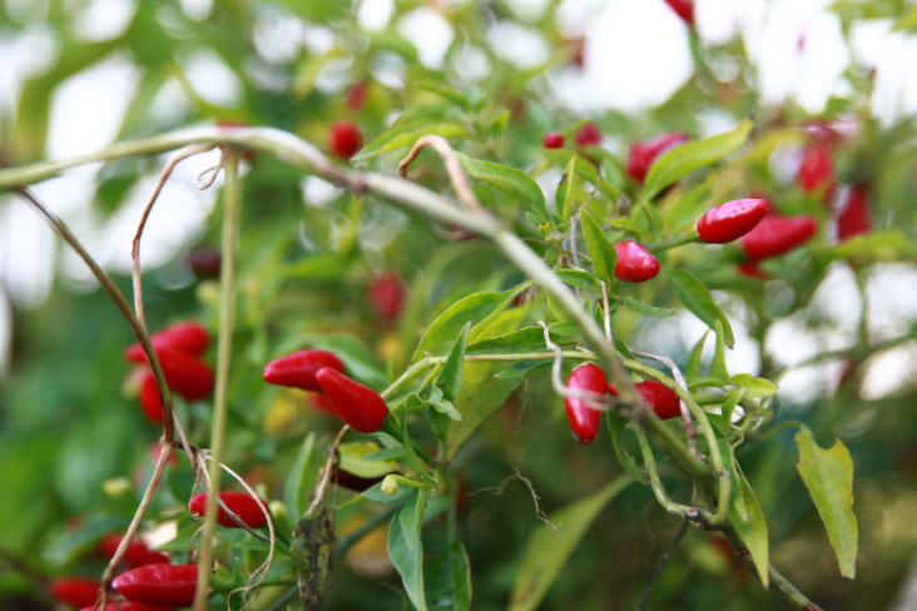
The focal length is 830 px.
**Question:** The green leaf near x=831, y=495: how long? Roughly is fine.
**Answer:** 45 millimeters

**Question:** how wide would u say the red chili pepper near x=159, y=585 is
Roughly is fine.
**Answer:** 11 millimeters

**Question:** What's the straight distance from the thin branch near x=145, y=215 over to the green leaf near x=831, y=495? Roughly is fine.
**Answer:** 202 millimeters

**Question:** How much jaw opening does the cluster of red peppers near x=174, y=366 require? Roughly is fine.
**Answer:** 36 millimeters

